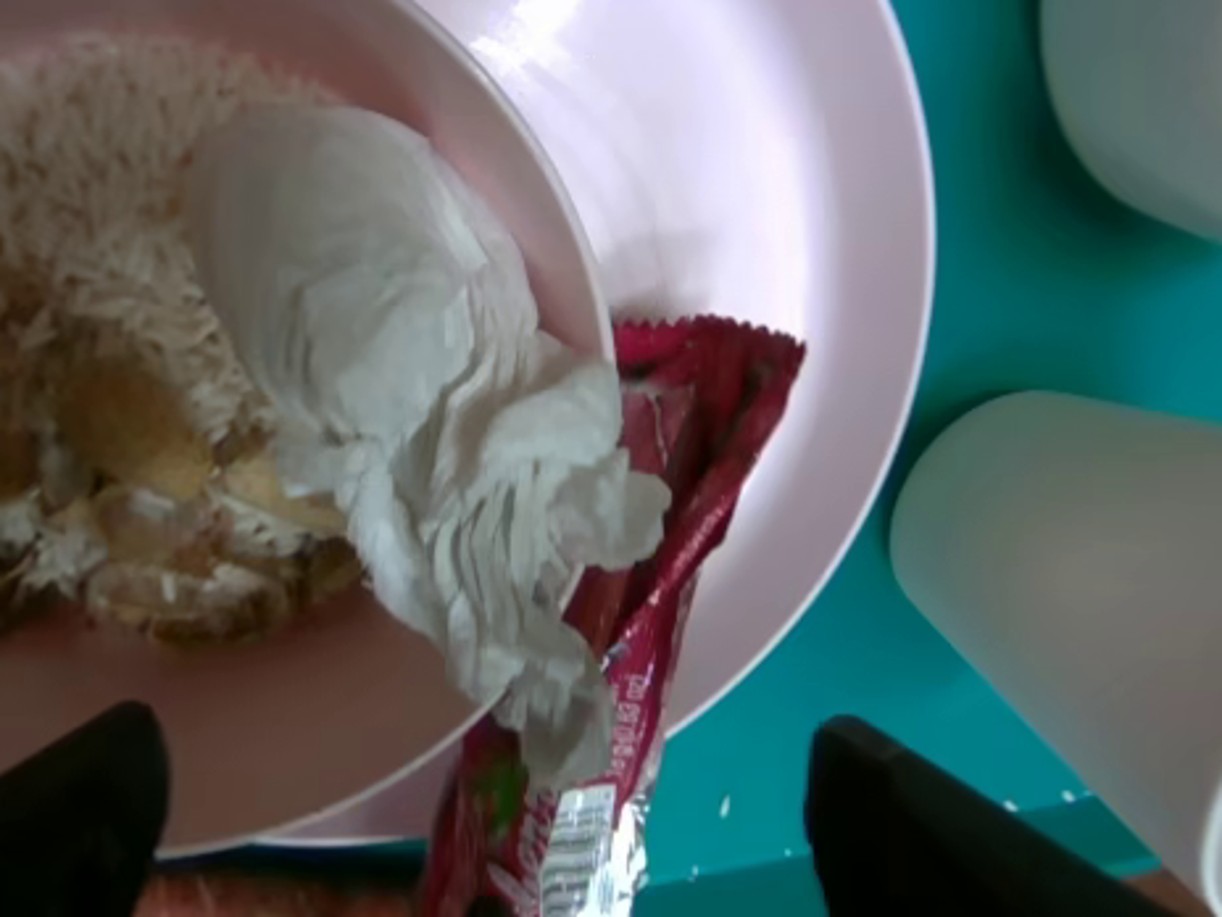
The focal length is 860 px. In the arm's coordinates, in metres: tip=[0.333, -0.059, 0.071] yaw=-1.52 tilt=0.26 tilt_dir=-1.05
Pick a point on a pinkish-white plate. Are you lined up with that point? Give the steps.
Pinkish-white plate: at (707, 85)
Where the gripper would land: (470, 717)
Error right in the picture ~ 0.054 m
Error up in the picture ~ 0.073 m
Picture right, in the arm's axes = (cos(yaw), sin(yaw)) = (cos(-1.52), sin(-1.52)) = (0.051, -0.999)
Picture up, in the arm's axes = (-sin(yaw), cos(yaw)) = (0.999, 0.051)
Move = error right * picture right + error up * picture up = 0.054 * (0.051, -0.999) + 0.073 * (0.999, 0.051) = (0.076, -0.050) m
Target = tip + move = (0.333, -0.059) + (0.076, -0.050) = (0.409, -0.109) m
Distance to move = sqrt(0.076**2 + (-0.050)**2) = 0.091 m
Lined up (within 0.02 m)? 0.091 >= 0.02, so no
